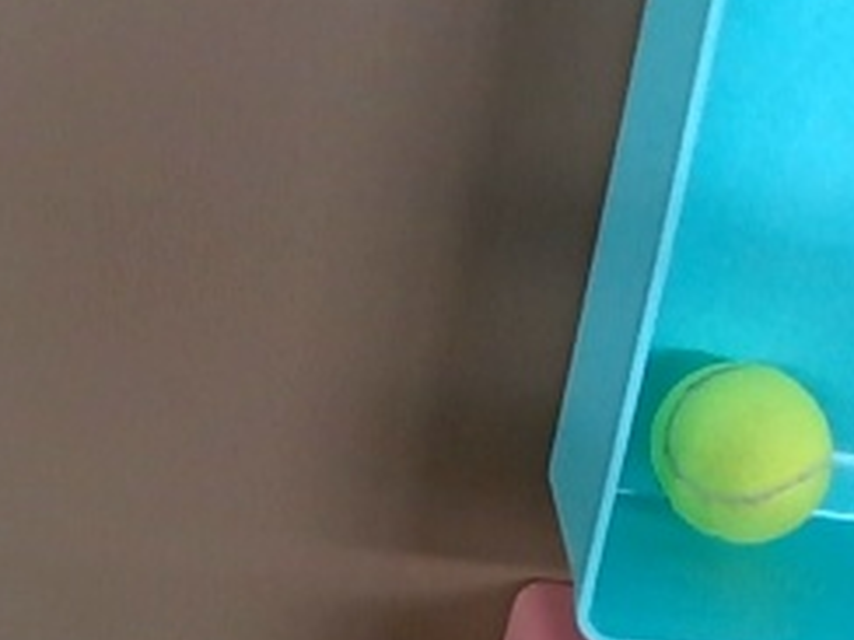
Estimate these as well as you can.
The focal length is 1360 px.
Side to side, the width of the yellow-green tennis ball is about 6.5 cm.
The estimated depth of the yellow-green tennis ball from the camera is 49.5 cm.
